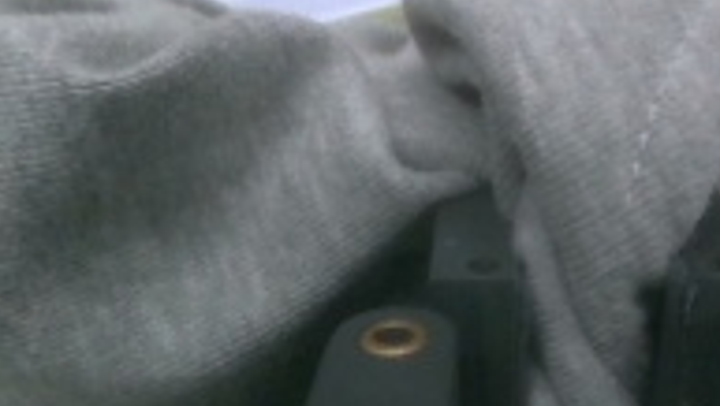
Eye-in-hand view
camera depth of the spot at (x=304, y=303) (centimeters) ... 9.7
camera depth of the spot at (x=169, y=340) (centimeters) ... 9.4
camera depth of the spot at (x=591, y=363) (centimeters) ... 8.4
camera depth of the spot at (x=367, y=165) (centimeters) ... 9.9
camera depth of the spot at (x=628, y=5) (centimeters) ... 10.0
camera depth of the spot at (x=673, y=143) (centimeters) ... 8.3
